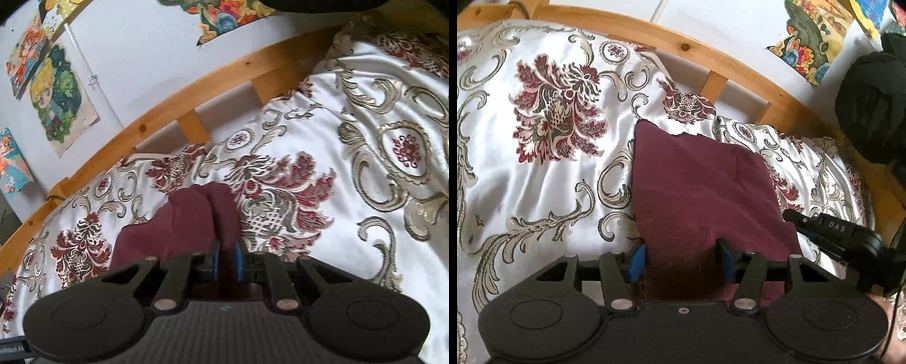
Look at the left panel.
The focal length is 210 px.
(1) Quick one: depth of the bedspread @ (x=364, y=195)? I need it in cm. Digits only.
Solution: 16.4
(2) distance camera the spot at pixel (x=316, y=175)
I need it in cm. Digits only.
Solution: 20.8
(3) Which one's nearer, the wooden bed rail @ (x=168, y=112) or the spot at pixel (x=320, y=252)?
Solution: spot at pixel (x=320, y=252)
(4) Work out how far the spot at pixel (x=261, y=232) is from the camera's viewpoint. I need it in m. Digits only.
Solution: 0.207
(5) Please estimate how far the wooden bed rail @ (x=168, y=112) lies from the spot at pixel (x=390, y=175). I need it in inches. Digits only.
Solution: 16.9
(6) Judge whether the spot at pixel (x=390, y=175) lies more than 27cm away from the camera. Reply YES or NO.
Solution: NO
